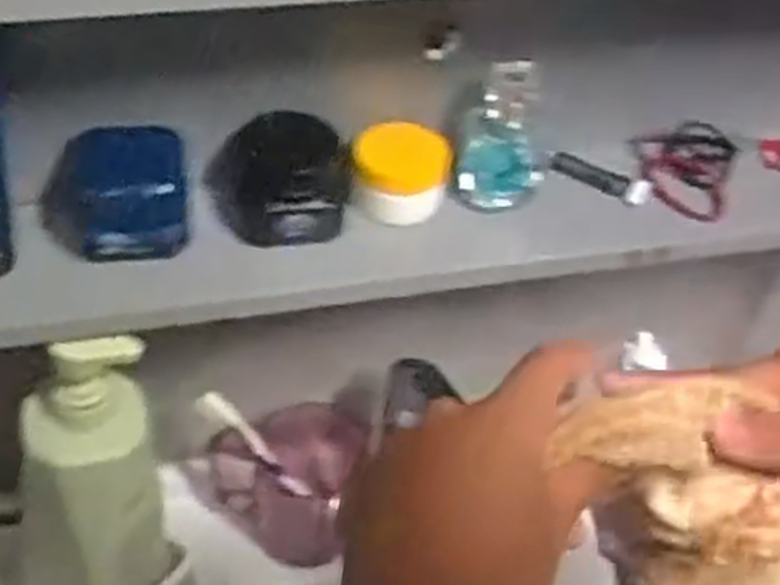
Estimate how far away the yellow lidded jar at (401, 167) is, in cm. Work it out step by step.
Opposite edges: (401, 120), (401, 227)
Physical size ≈ 6.3 cm
Apparent size = 227 - 120 = 107 px
Focal length ≈ 1100 px
Depth = focal length · physical size / apparent size = 1100 · 6.3 / 107 = 64.8 cm
